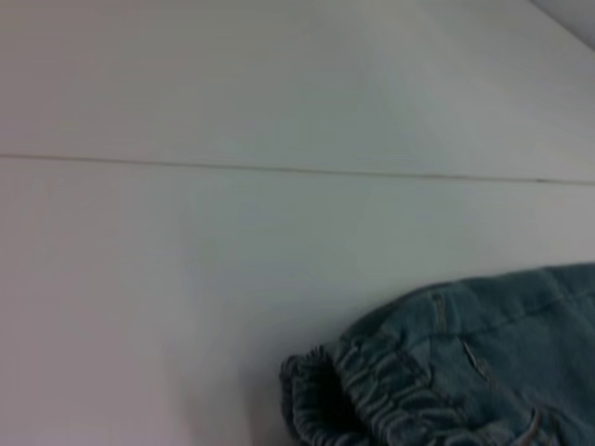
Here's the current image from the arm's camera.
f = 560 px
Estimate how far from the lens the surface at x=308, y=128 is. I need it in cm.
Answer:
48.1 cm, roughly.
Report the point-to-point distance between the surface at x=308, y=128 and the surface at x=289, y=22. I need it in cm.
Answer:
It comes to 21.8 cm.
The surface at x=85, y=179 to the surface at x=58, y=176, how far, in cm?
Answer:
My estimate is 1.5 cm.
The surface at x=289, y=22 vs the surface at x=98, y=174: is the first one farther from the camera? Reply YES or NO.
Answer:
YES
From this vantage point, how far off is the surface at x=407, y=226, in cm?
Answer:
Roughly 42.5 cm.
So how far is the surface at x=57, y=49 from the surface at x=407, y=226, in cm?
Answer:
I get 29.8 cm.
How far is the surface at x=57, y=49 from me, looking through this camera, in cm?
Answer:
Approximately 43.7 cm.
